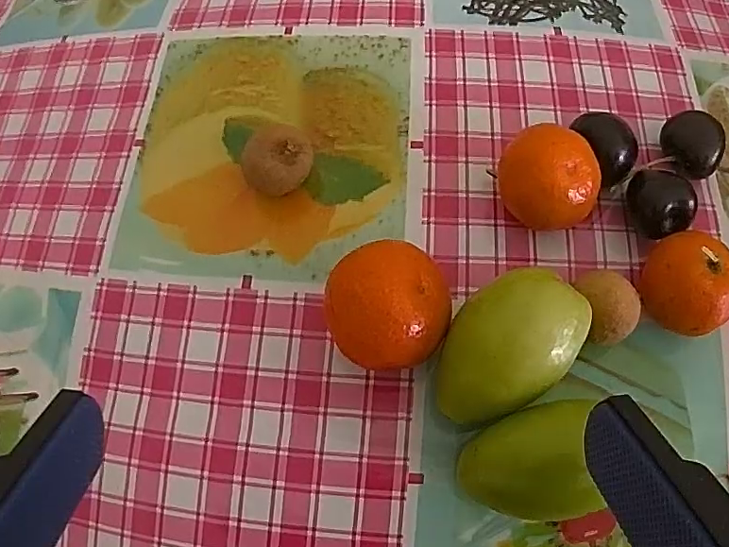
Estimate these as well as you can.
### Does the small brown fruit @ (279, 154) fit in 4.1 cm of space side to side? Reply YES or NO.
YES

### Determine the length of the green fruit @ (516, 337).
5.3 cm

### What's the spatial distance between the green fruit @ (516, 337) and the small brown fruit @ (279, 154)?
10.1 cm

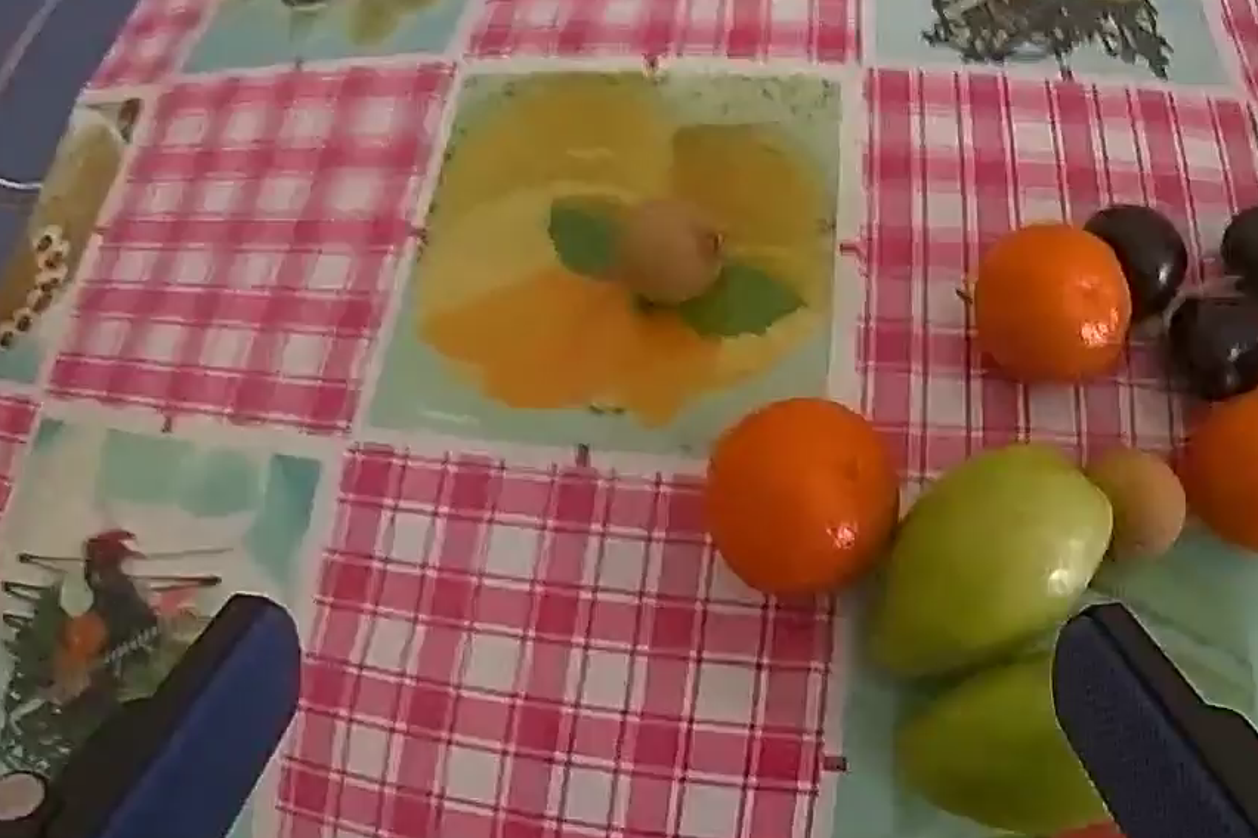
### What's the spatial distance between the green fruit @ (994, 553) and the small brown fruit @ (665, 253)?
9.4 cm

